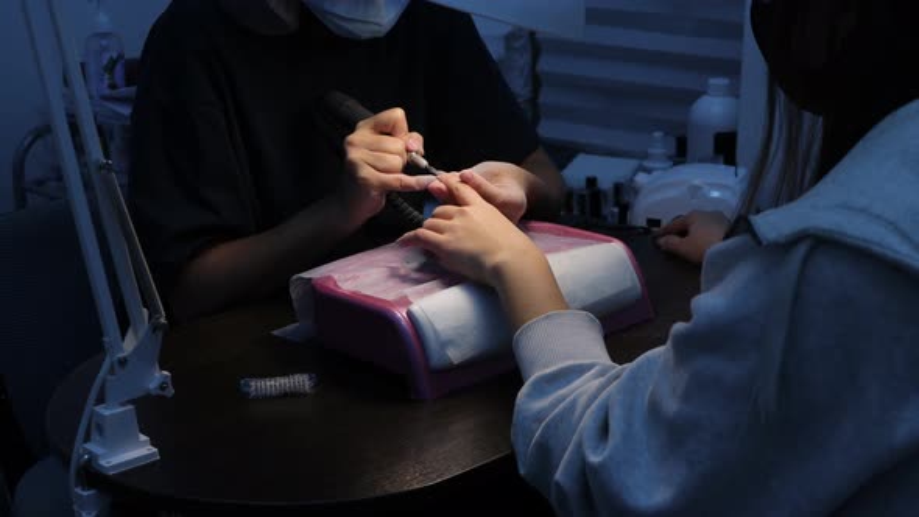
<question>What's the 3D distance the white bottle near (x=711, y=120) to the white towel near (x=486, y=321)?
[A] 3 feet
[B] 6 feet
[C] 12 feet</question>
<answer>A</answer>
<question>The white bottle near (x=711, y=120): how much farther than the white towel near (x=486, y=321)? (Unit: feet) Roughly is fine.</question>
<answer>3 feet</answer>
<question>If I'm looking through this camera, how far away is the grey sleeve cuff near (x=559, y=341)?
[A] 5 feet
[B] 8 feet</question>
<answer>A</answer>
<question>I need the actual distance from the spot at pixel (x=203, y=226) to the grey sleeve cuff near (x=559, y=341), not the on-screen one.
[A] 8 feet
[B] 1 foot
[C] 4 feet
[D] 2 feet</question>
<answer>D</answer>
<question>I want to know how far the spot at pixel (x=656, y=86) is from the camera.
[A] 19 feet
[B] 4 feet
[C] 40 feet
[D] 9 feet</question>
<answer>D</answer>
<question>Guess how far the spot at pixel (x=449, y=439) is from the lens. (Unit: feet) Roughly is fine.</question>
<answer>5 feet</answer>
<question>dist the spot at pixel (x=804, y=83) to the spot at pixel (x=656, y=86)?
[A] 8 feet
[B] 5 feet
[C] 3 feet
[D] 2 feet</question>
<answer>B</answer>
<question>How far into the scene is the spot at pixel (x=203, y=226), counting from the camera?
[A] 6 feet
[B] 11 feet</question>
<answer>A</answer>
